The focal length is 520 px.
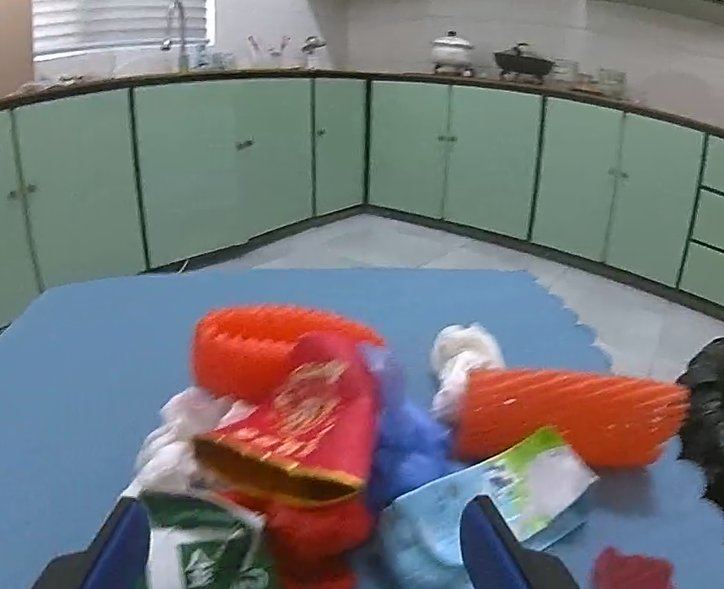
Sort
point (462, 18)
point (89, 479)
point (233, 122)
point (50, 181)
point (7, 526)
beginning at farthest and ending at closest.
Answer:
1. point (462, 18)
2. point (233, 122)
3. point (50, 181)
4. point (89, 479)
5. point (7, 526)

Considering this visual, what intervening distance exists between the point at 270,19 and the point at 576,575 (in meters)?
2.90

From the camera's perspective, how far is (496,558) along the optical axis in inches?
3.45

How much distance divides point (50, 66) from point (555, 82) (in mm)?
2124

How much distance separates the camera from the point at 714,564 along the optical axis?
19.9 centimetres

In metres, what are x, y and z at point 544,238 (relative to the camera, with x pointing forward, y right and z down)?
(2.242, 0.828, -0.272)

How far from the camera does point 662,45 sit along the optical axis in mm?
2040

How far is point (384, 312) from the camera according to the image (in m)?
0.46

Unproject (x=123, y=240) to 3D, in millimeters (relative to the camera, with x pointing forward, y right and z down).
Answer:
(1643, -810, -206)

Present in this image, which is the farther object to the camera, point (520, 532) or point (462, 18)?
point (462, 18)

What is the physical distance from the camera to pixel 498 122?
2204 mm

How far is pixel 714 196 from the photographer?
5.612 ft

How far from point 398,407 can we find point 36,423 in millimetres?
241

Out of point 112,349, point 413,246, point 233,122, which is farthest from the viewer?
point 413,246

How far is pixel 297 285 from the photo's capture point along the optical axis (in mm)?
508

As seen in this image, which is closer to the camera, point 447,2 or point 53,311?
point 53,311

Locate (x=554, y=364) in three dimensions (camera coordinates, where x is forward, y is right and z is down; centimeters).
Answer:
(38.4, 15.1, 5.0)

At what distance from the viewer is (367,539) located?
0.747 feet

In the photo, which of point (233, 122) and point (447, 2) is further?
point (447, 2)

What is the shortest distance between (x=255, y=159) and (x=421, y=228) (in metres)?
0.92

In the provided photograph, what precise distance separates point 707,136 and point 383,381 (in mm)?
2093

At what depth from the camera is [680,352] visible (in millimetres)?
1515

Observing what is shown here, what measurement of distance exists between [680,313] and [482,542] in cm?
214.6
